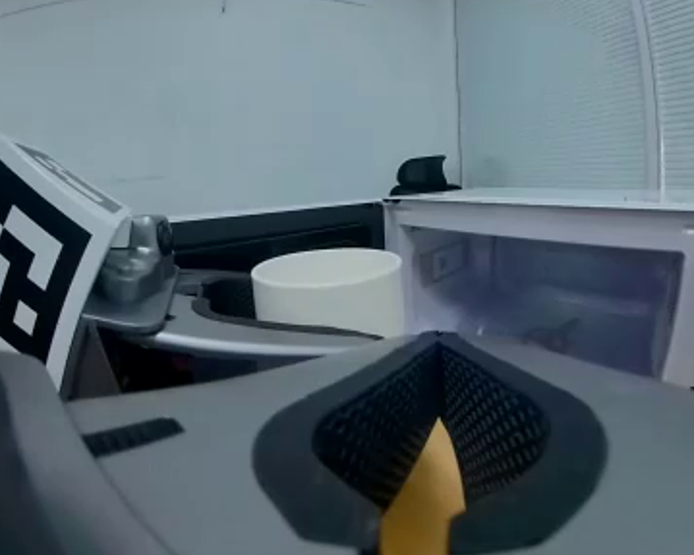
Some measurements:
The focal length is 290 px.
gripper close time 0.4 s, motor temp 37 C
Tell me how far into the scene the point at [314, 18] sits, measured from the camera.
Answer:
1391 millimetres
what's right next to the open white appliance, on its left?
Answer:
A plain cream cylindrical container
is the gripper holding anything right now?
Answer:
No, nothing visible in its grip
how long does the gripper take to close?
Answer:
0.4 s
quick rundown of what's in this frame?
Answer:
A wrist-camera view past grey gripper parts with a yellow-orange tip, showing a cream round container, an open white microwave-like box and part of a black-and-white marker against a pale wall.
What is the range offset of the point at [310, 163] behind the point at [607, 238]?
Answer:
1480 millimetres
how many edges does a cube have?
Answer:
12
between the point at [221, 58] and the point at [497, 350] which is further from camera
Answer:
the point at [221, 58]
Depth to the plain cream cup located at [325, 287], please.
Answer:
133 millimetres
